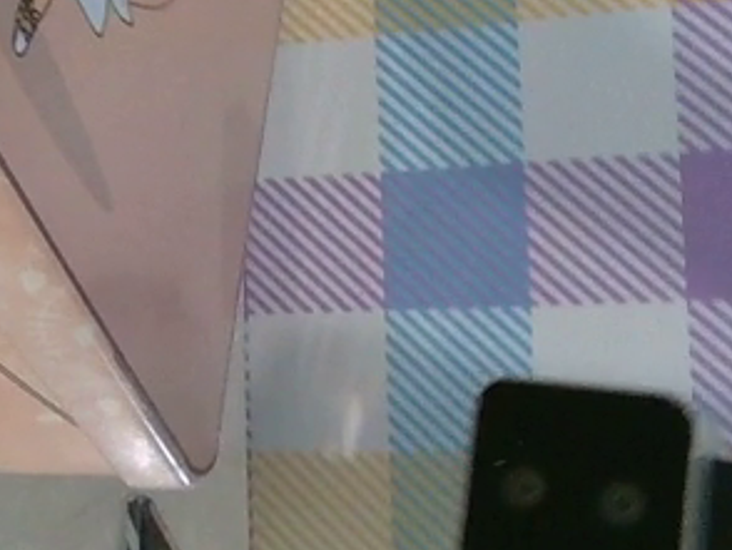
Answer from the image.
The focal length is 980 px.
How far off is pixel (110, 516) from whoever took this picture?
14.2 inches
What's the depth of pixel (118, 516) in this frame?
14.5 inches
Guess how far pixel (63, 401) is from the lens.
6.6 inches
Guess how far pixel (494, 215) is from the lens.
24.4 inches
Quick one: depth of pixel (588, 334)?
23.9 inches
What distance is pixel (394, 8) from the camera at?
25.0 inches
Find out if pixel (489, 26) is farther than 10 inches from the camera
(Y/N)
Y
